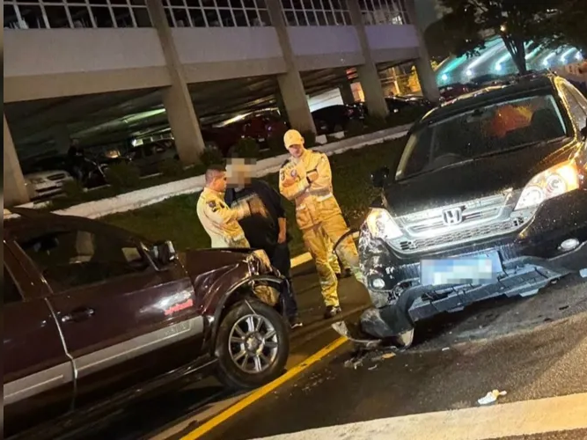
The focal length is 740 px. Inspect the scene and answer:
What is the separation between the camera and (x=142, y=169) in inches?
669

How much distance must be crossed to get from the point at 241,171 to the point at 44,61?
36.5 feet

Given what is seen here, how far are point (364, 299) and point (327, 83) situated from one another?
79.5ft

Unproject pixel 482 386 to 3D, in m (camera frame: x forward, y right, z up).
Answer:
(4.16, 1.08, -0.95)

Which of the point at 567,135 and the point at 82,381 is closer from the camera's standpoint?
the point at 82,381

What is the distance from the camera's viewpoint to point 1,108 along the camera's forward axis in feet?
4.95

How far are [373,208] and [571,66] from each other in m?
21.9

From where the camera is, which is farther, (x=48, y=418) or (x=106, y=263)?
(x=106, y=263)

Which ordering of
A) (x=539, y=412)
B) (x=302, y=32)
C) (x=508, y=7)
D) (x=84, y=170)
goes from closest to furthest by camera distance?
1. (x=539, y=412)
2. (x=84, y=170)
3. (x=302, y=32)
4. (x=508, y=7)

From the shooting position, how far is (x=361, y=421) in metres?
4.15

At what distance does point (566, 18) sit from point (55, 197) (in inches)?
836

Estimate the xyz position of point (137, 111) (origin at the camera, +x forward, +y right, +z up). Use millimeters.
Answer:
(25928, -5381, 3764)

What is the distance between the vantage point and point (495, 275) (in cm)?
460

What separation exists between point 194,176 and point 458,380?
1167 centimetres

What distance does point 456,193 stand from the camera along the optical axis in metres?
4.88

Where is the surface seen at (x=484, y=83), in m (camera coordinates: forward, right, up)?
(30.75, 8.03, 5.76)

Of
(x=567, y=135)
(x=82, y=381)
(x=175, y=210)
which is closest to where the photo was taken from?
(x=82, y=381)

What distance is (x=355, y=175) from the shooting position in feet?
50.8

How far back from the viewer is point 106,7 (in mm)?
18899

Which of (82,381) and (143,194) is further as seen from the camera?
(143,194)

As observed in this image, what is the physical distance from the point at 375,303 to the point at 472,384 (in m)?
1.07

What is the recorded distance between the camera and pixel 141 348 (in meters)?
4.64

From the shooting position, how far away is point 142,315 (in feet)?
15.4
